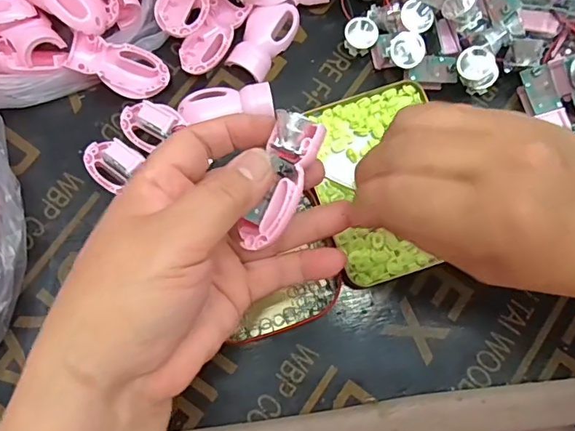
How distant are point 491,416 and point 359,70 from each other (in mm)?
250

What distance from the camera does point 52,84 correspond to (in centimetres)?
34.1

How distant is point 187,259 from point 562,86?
29.3 centimetres

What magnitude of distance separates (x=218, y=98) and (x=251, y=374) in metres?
0.19

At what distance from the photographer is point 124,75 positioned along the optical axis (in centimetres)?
35.2

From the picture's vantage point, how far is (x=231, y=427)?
315 mm

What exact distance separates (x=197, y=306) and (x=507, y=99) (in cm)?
28.7

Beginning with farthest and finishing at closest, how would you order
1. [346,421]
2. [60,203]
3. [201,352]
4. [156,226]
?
[60,203]
[346,421]
[201,352]
[156,226]

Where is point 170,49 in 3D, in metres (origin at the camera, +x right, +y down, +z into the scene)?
(-0.085, -0.122, 0.365)

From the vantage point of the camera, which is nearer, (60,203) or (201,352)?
(201,352)

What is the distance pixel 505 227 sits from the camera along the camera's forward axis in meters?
0.20

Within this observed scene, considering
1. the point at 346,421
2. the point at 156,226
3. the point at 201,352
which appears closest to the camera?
the point at 156,226

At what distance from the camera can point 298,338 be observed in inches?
12.95

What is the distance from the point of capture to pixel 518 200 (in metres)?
0.20

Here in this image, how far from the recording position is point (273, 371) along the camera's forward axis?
0.33 metres

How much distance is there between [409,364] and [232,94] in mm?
219

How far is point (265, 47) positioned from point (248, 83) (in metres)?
0.03

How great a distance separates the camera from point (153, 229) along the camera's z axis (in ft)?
0.64

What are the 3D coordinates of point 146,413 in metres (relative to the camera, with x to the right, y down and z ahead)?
(-0.059, 0.083, 0.210)

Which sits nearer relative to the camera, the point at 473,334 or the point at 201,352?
the point at 201,352

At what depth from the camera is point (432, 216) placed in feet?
0.68

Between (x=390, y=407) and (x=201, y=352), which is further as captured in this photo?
(x=390, y=407)

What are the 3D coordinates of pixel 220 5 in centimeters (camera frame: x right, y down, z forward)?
(-4.9, -15.3, 36.5)
